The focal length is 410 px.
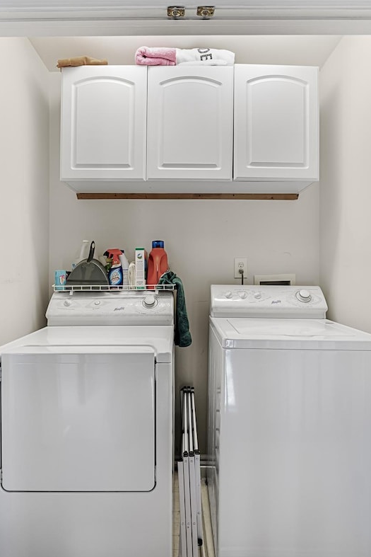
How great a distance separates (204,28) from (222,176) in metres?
0.84

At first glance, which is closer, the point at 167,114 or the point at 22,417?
the point at 22,417

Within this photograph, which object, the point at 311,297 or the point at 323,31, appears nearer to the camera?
the point at 323,31

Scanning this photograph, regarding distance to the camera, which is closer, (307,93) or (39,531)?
(39,531)

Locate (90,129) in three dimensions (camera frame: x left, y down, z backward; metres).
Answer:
(0.50, -0.78, -2.20)

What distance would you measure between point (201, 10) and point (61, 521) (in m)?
1.77

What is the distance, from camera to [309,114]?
219 cm

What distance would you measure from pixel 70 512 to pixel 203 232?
67.1 inches

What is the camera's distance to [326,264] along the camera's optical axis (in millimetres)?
2493

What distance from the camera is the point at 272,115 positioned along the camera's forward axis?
7.21 feet

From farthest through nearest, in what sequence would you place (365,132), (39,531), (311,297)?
(311,297) > (365,132) > (39,531)

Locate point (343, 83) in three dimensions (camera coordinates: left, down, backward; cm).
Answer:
(-86, -106, -225)

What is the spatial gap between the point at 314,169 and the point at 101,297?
4.42ft

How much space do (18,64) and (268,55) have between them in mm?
1368

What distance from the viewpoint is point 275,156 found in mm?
2191

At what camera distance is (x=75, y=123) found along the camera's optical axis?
2.21 meters

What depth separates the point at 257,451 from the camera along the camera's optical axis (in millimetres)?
1479

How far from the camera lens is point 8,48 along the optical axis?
2017 mm

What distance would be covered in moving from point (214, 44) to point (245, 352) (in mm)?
1777

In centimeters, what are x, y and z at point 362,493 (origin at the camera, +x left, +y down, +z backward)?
(-66, 80, -147)

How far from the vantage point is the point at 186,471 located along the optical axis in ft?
4.86

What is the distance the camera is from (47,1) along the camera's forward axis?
135cm

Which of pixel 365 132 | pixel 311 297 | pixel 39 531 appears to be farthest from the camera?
pixel 311 297
